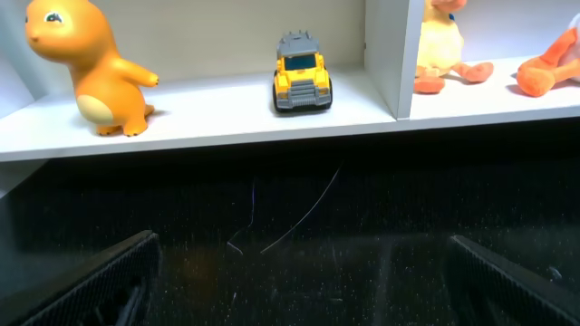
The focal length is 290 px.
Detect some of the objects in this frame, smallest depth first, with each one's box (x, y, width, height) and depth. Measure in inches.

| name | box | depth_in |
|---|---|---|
| orange dinosaur figurine | [25, 0, 134, 136] | 10.2 |
| orange dinosaur figurine | [517, 14, 63, 83] | 11.3 |
| yellow toy truck | [273, 32, 60, 81] | 11.7 |
| yellow plush duck | [414, 0, 80, 93] | 13.2 |

